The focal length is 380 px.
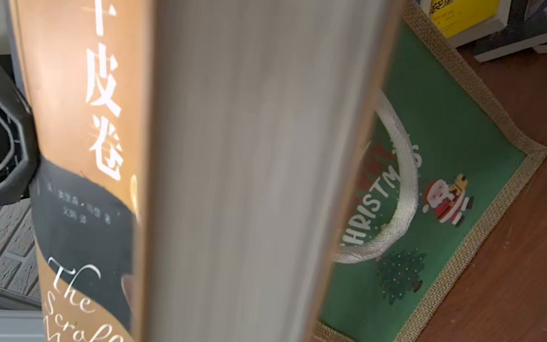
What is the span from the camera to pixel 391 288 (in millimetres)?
398

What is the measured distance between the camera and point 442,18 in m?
0.498

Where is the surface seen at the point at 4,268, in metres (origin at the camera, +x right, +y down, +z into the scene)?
(-0.556, 0.191, 0.696)

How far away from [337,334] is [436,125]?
0.650 ft

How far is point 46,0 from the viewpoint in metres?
0.078

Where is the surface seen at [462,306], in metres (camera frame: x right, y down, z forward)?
(0.166, 0.115, 0.396)

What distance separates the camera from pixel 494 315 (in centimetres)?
37.9

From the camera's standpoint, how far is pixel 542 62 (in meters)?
0.434

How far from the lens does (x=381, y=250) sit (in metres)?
0.336

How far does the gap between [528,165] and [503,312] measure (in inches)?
5.05

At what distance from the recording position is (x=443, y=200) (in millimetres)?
388

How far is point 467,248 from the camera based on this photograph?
409 millimetres

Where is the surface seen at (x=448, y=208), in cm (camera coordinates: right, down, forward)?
(15.5, 3.1, 39.4)

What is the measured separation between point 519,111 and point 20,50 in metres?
0.454

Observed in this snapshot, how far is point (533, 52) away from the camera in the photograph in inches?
17.45
